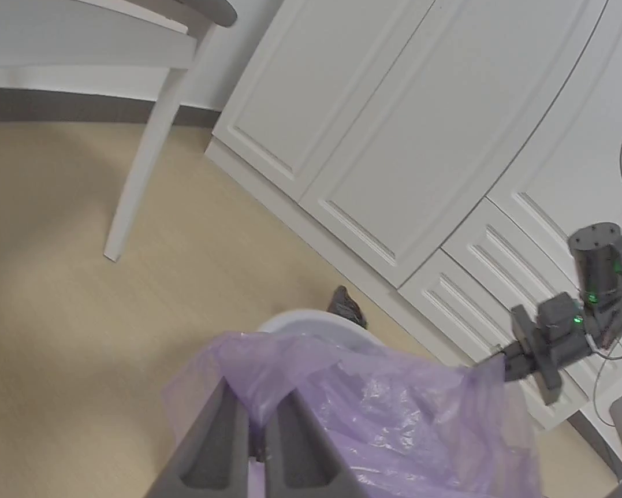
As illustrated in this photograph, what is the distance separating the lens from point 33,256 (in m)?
0.34

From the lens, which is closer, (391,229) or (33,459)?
(33,459)

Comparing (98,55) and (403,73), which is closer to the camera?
(98,55)

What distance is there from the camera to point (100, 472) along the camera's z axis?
0.24 meters

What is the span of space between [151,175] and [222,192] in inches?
9.16

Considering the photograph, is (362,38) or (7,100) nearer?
(7,100)

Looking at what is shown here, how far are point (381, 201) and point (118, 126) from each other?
84.1cm

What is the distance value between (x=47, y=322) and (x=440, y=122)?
92.6 cm

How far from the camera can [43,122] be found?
54.6 cm

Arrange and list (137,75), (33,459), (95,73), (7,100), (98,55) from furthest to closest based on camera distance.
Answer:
(137,75)
(95,73)
(7,100)
(33,459)
(98,55)

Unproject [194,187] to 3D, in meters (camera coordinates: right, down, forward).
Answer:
(-0.327, -0.174, 0.800)

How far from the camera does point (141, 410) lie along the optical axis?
325 millimetres

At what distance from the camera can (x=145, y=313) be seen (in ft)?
1.41

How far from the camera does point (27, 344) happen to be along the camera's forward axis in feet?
0.88

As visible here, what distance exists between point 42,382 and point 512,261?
1008mm

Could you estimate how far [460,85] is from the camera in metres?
0.69

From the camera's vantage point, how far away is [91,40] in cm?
12.4

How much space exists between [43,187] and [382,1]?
96.1 centimetres

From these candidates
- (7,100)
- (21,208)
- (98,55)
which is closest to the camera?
(98,55)

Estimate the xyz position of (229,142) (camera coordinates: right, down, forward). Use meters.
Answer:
(-0.267, -0.356, 0.943)

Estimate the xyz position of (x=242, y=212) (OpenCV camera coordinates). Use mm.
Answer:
(-200, -105, 864)

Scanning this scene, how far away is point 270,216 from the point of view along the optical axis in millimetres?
957

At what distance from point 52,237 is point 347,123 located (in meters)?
0.77
